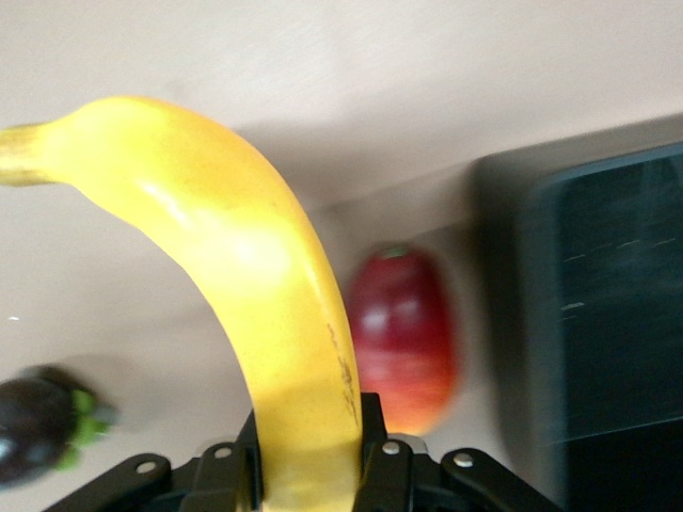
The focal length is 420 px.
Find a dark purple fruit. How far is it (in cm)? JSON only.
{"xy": [32, 426], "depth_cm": 23.0}
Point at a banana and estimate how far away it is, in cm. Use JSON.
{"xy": [247, 267], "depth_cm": 10.3}
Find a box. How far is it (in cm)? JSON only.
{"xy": [620, 310], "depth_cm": 26.8}
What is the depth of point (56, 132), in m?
0.11
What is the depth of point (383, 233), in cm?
24.3
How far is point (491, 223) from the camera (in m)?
0.21
